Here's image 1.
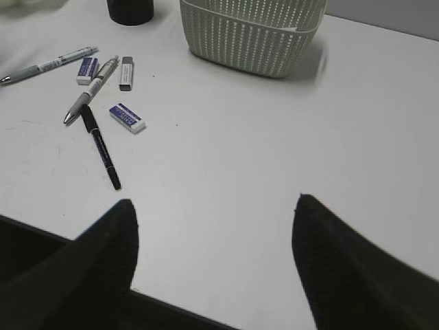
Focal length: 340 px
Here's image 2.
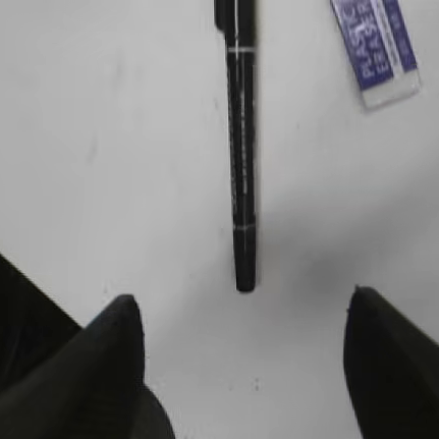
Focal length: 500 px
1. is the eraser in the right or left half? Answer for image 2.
right
